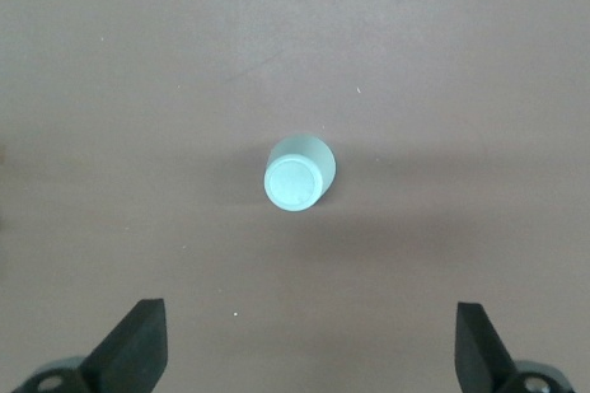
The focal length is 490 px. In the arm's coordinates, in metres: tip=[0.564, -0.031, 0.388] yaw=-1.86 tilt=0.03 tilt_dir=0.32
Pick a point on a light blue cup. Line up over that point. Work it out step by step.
Light blue cup: pixel (299, 177)
Spot straight below the gripper: (341, 155)
Offset right in the image ≈ -0.039 m
Offset up in the image ≈ -0.009 m
Image right, in the arm's axes = (cos(yaw), sin(yaw)) = (cos(-1.86), sin(-1.86)) = (-0.285, -0.958)
Image up, in the arm's axes = (-sin(yaw), cos(yaw)) = (0.958, -0.285)
Move = offset right × image right + offset up × image up = -0.039 × (-0.285, -0.958) + (-0.009) × (0.958, -0.285) = (0.002, 0.040) m
New position = tip + move = (0.564, -0.031) + (0.002, 0.040) = (0.566, 0.009) m
Length of the move = √(0.002² + 0.040²) = 0.040 m
Lined up already (within 0.02 m)? 0.040 ≥ 0.02, so no
